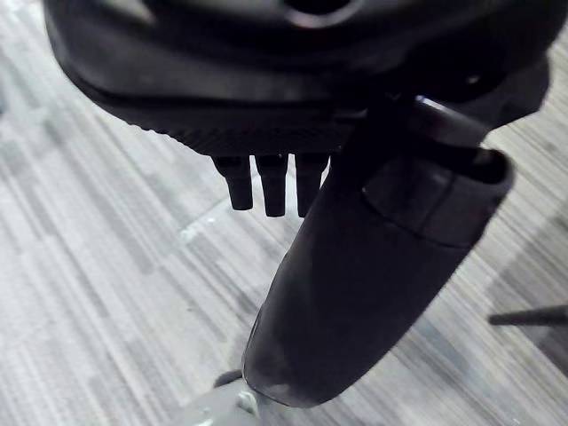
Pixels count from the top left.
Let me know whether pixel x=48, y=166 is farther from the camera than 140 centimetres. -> No
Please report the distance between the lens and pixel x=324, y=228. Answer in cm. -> About 6.5 centimetres
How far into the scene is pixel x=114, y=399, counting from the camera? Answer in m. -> About 0.570 metres
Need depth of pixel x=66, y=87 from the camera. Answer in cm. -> About 82.9 centimetres
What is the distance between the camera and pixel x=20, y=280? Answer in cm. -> About 64.9 centimetres
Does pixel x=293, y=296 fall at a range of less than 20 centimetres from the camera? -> Yes
